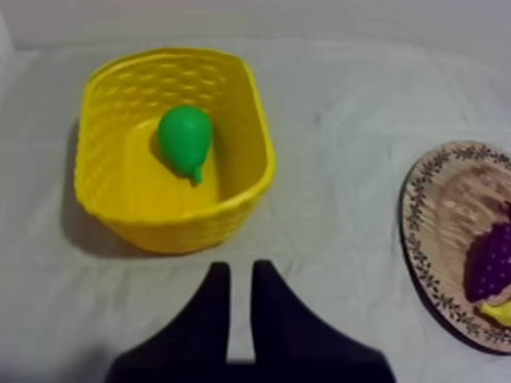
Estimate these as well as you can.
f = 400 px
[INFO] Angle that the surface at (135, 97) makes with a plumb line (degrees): 6
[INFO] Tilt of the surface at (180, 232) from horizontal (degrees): 83
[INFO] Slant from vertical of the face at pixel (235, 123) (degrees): 15
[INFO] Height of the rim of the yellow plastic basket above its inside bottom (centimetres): 11.3
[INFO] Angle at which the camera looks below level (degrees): 58
